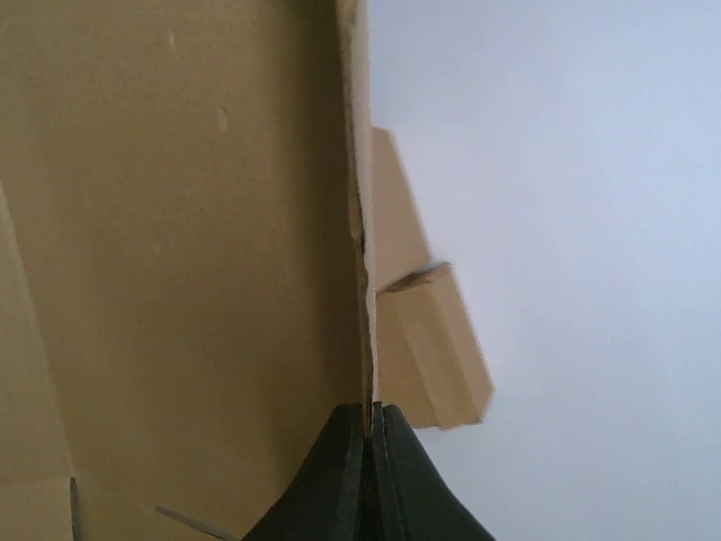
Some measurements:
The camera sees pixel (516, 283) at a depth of 557 millimeters.
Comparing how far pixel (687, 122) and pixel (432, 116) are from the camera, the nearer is pixel (687, 122).
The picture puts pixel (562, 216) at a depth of 519 millimeters.
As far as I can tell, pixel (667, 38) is 444 millimeters from the camera.
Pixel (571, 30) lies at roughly 477 millimeters from the camera.
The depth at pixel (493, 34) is 510 millimeters.
